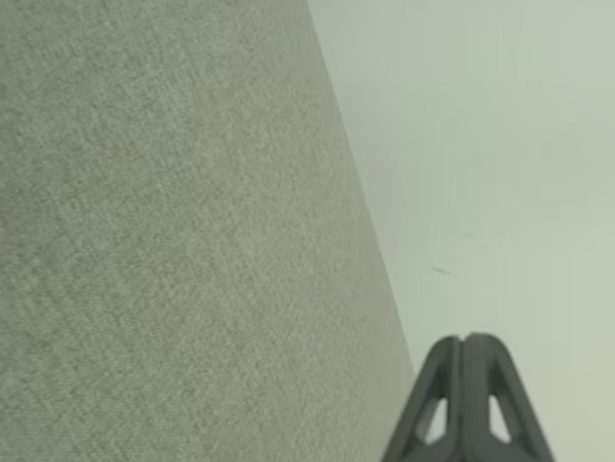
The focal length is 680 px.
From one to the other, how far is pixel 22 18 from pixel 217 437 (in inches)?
5.63

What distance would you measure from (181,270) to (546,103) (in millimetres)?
371

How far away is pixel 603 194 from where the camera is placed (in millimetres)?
520

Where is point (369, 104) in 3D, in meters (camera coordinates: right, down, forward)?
(0.052, -0.102, 0.571)

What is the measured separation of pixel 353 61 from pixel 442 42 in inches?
2.88

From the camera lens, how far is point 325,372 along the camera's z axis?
359 mm

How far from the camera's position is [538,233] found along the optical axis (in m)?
0.545

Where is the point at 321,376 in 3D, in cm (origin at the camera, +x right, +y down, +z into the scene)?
(0.7, 7.6, 35.4)

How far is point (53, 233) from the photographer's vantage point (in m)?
0.197

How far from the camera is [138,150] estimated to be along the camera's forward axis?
24.1cm

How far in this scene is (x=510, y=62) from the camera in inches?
20.61

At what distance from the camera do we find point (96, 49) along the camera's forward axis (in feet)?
0.759

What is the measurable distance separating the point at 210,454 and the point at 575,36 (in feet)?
1.354

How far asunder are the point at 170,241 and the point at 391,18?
1.180 ft

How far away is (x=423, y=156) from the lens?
1.869 ft

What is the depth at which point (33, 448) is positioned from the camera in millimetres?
177

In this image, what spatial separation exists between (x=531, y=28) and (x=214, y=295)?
36.4 cm

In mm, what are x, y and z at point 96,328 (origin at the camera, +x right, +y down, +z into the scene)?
(-59, 28, 204)
